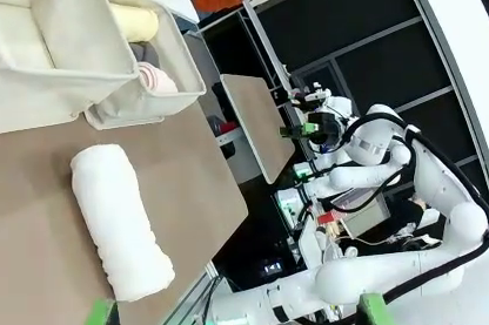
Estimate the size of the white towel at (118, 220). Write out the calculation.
Actual size ≈ 20.2 cm
Edge pixels: (89, 147), (149, 295)
Size in the image = √((149 - 89)² + (295 - 147)²) = 160 px
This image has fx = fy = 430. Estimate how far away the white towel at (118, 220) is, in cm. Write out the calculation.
Depth = focal length · actual size / size in the image = 430 · 20.2 / 160 = 54.3 cm
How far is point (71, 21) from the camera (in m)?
0.56
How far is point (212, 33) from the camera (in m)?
4.26
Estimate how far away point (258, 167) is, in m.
2.10
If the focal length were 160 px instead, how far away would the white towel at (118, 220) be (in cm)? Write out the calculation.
Depth = focal length · actual size / size in the image = 160 · 20.2 / 160 = 20.2 cm
